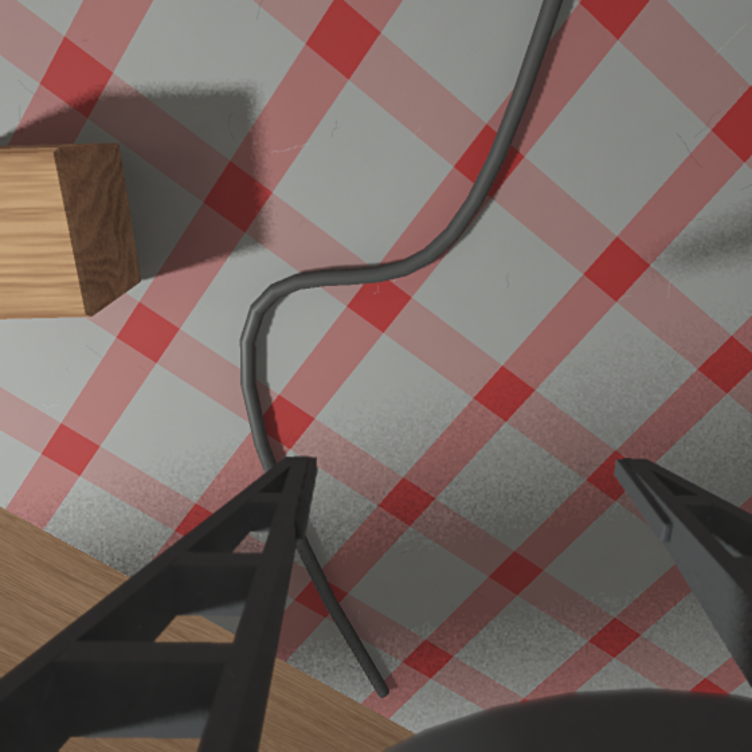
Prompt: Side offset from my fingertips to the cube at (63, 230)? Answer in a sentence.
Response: Seen from the wrist camera, the cube at (63, 230) is offset from the fingertips by 10.4 centimeters to the left.

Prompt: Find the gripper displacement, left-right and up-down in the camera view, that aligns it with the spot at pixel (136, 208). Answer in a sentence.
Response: For the TCP to aim directly at the spot at pixel (136, 208), the required in-plane correction is 10.1 centimeters to the left and 4.6 centimeters up.

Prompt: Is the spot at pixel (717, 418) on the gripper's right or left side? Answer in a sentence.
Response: The spot at pixel (717, 418) lies to the gripper's right.

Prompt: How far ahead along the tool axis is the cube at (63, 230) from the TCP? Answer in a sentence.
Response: In the pointing direction, the distance still to close between the jaws and the cube at (63, 230) is 4.8 centimeters.

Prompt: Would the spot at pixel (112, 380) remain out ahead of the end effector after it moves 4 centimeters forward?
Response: Yes

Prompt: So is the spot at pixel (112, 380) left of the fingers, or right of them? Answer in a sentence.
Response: To bring the tool in line with the spot at pixel (112, 380), nudge it left.

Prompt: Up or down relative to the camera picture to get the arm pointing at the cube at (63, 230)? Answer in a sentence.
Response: Seen from the hand camera, aiming at the cube at (63, 230) calls for a shift up.

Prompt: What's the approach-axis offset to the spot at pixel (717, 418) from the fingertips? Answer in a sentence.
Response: To be level with the spot at pixel (717, 418), the gripper must still advance 10.0 centimeters.

